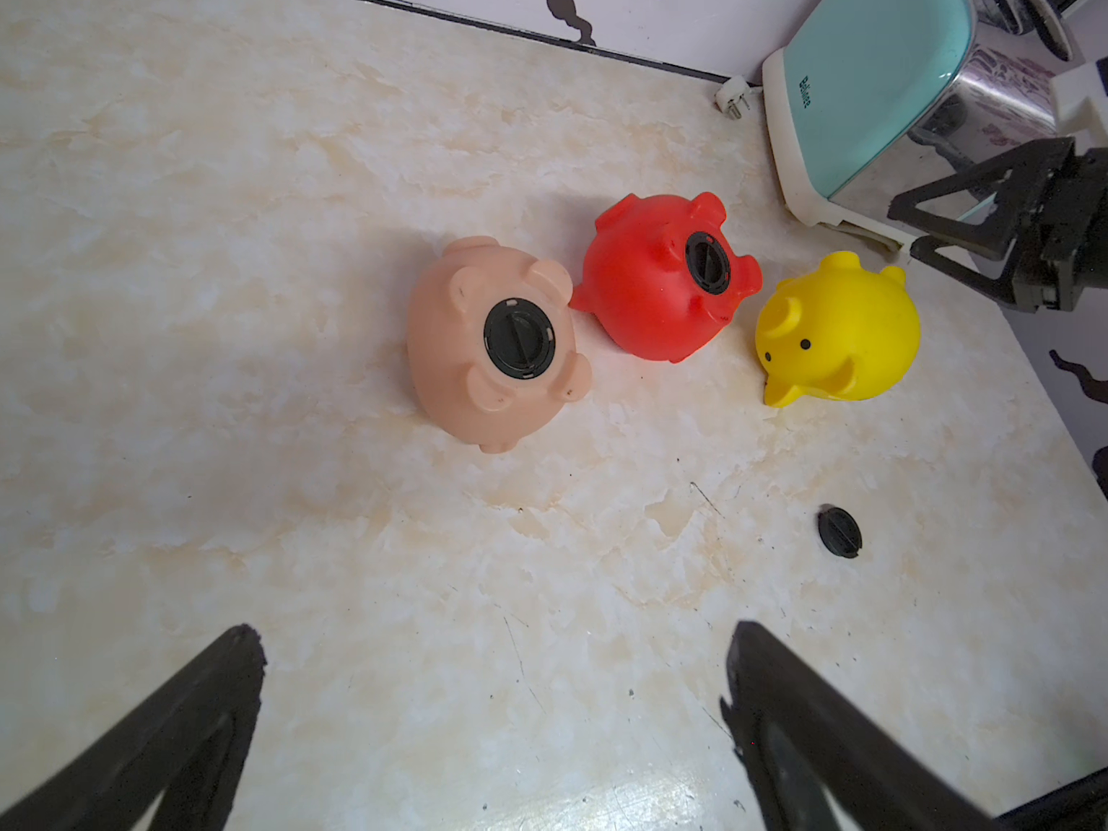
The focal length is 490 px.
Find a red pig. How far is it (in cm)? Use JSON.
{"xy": [665, 287], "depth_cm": 32.4}
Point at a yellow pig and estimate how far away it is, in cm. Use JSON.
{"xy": [838, 333], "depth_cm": 36.2}
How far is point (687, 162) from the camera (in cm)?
52.7
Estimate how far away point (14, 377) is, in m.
0.276
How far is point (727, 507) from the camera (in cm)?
37.9
